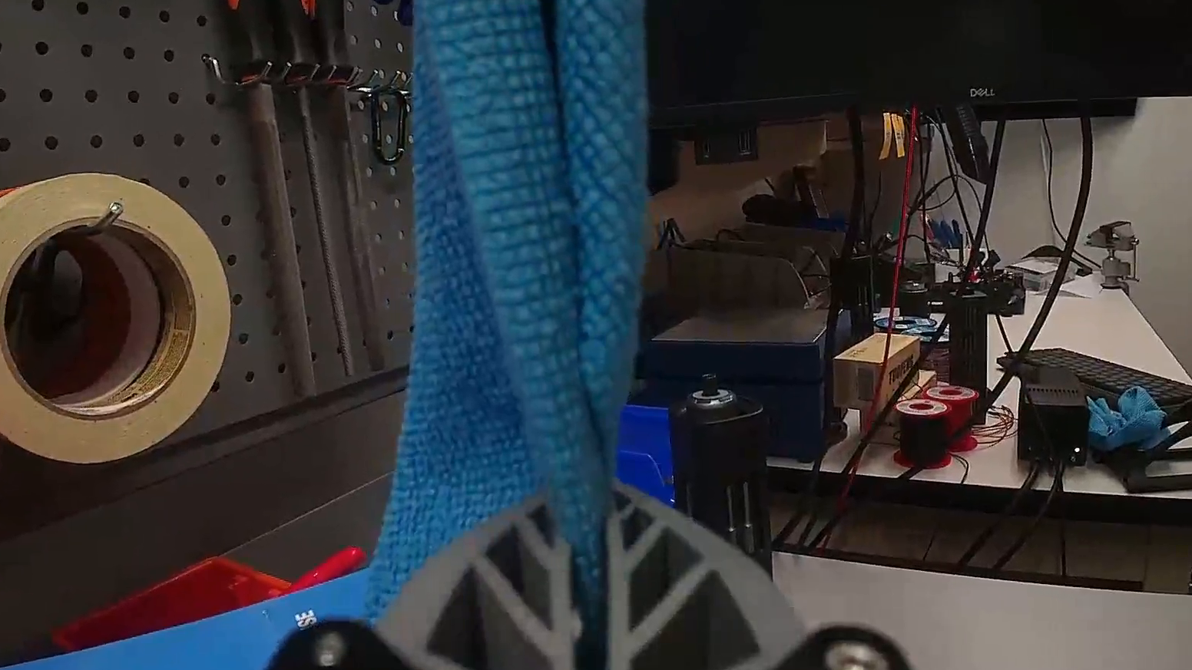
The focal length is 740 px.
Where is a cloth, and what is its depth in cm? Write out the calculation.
Position in the image: (1134, 423)
Opposite edges: (1089, 424), (1164, 413)
Size in the image = √((1164 − 1089)² + (424 − 413)²) = 76 px
Real size ≈ 7.8 cm
Distance = focal length × real size / size in the image = 740 × 7.8 / 76 = 75.9 cm
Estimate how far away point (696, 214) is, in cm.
133.5
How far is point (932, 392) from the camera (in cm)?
88.2
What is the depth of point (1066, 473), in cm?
75.2
